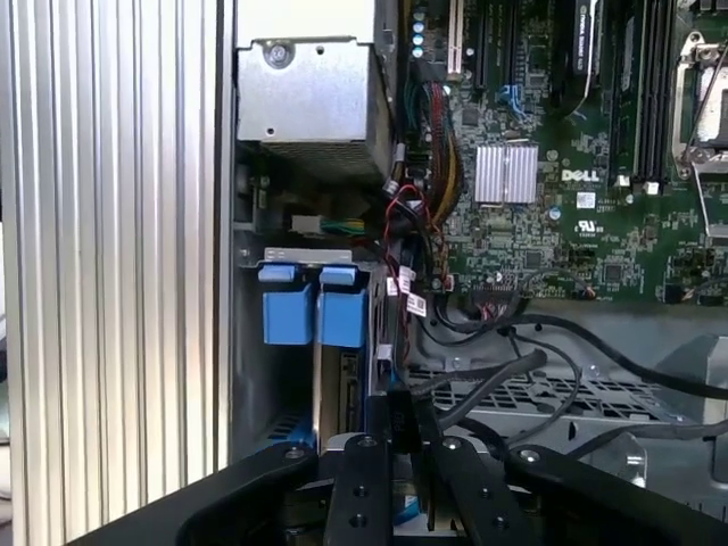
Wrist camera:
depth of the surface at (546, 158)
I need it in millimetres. I'd say 331 millimetres.
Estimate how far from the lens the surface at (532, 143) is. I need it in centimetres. Close to 33.0 centimetres.
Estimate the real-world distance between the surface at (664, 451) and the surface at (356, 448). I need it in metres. About 0.239 metres apart.
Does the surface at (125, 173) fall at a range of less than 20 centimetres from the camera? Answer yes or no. No
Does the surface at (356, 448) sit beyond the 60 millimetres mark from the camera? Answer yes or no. Yes
